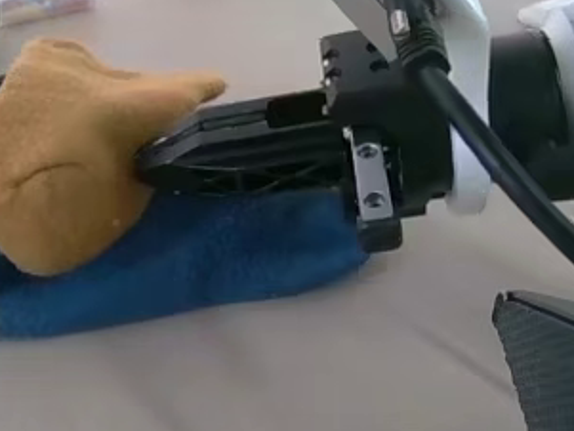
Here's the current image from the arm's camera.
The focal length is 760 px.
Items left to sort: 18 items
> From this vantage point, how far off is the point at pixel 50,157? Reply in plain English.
It's roughly 24.1cm from the lens.
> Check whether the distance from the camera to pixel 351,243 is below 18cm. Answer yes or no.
No
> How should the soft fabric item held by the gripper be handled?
Grip gently and lift slowly.
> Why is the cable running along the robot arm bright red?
The cable is black, not red.
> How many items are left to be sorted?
There are 18 items left to be sorted.
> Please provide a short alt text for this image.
Robot gripper grasping fabric on a pale surface.
